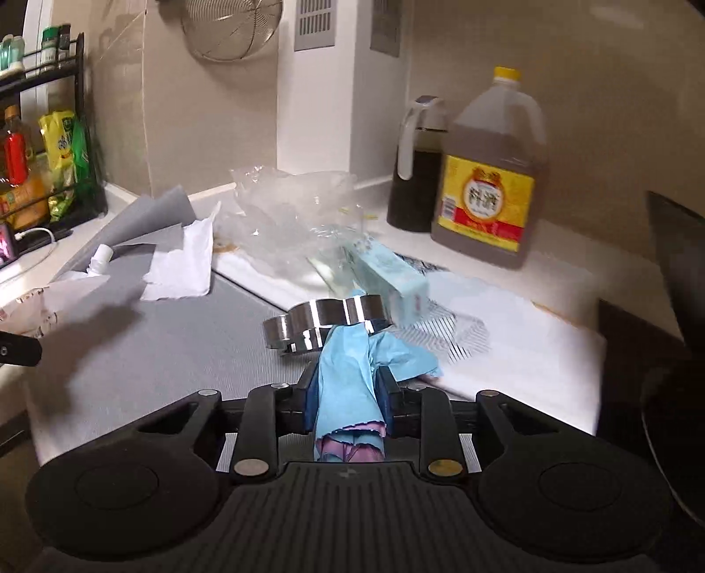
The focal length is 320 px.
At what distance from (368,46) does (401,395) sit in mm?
443

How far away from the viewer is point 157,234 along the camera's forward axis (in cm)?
36.9

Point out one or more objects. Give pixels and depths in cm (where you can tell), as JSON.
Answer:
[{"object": "pale blue box", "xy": [392, 278], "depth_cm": 25.8}, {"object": "crumpled blue wrapper", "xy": [348, 362], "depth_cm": 13.8}, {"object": "dark sauce dispenser", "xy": [414, 172], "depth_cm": 42.2}, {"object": "white tissue", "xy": [181, 265], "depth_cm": 34.1}, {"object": "clear plastic bag", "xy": [287, 212]}, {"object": "cooking wine jug", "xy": [489, 176], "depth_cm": 34.9}]

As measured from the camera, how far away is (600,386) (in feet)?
0.665

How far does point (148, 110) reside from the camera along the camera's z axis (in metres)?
0.322

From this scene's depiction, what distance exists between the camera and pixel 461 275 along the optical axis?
318 mm

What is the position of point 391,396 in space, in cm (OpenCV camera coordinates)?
(1.2, 3.3, 10.1)

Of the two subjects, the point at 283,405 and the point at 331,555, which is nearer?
the point at 331,555

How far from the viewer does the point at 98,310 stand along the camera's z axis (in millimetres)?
257

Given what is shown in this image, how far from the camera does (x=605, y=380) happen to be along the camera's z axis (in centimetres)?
20.9

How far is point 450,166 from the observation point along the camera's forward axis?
14.91 inches

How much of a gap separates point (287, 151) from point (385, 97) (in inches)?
6.84

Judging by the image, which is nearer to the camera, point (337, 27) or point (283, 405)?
point (283, 405)

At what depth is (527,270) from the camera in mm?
389

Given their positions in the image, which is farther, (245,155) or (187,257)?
(245,155)

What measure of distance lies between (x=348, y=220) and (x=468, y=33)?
371 mm

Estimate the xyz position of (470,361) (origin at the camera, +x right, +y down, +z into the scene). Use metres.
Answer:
(0.087, 0.050, 0.232)

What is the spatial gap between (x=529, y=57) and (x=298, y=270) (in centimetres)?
42.3
